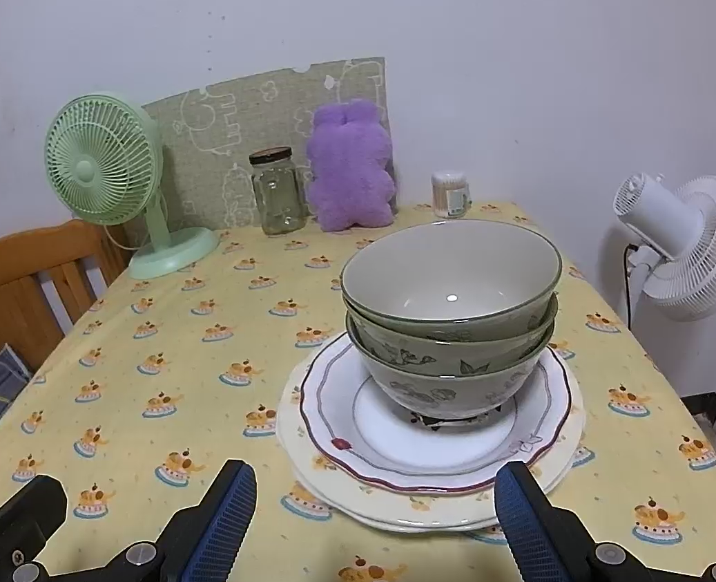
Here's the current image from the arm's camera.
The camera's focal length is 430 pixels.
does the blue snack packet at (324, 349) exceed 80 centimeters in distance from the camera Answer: not in frame
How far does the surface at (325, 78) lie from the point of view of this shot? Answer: 67.3 centimeters
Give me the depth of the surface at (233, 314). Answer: 48.7 centimeters
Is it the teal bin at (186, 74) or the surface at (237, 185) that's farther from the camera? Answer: teal bin not found
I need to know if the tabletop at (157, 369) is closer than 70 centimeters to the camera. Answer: yes
